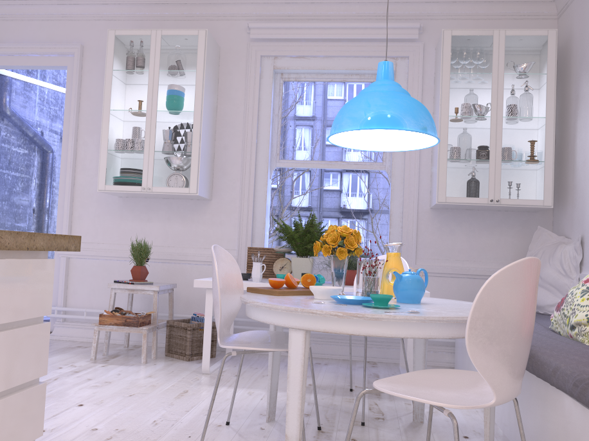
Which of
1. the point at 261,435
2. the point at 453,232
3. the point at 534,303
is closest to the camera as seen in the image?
the point at 534,303

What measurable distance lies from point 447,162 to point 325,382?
181 cm

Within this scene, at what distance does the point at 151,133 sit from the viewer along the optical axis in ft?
14.7

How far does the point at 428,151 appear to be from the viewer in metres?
4.60

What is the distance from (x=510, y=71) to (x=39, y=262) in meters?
3.72

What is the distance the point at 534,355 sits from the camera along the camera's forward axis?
220 cm

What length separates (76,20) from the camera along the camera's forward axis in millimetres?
5042

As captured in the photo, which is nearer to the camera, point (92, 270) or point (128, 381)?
point (128, 381)

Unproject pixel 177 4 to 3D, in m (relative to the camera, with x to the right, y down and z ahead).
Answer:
(-1.00, -1.85, 4.89)

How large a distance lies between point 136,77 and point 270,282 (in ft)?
8.58

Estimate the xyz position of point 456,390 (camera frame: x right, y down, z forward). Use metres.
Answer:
(0.49, 0.52, 1.73)

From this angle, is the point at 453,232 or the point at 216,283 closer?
the point at 216,283

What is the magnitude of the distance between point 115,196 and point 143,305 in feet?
3.16

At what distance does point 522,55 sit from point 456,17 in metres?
0.73

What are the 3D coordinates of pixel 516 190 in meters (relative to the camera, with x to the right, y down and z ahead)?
(1.60, -0.22, 4.11)

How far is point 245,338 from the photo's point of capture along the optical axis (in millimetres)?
2549

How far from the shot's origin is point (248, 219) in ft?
15.5

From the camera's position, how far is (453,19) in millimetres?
4637

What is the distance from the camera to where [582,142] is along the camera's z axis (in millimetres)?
3891

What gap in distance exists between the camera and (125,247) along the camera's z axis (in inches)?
191

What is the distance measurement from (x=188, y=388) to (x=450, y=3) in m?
3.56

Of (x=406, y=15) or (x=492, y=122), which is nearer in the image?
(x=492, y=122)

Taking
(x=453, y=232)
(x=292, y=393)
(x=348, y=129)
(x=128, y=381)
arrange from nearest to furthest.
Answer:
(x=292, y=393), (x=348, y=129), (x=128, y=381), (x=453, y=232)
